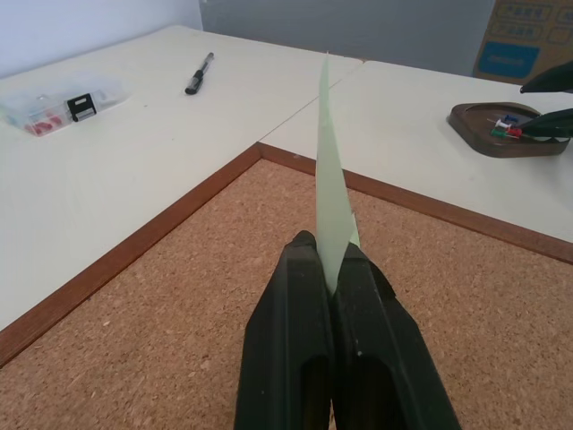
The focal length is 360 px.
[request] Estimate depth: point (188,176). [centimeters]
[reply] 28.6 centimeters
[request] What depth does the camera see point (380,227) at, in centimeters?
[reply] 22.9 centimeters
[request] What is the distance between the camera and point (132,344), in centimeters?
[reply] 16.8 centimeters
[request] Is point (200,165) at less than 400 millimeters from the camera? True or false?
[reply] true
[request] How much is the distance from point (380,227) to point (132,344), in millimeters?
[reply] 157 millimeters
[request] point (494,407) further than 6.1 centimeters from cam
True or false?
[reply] true
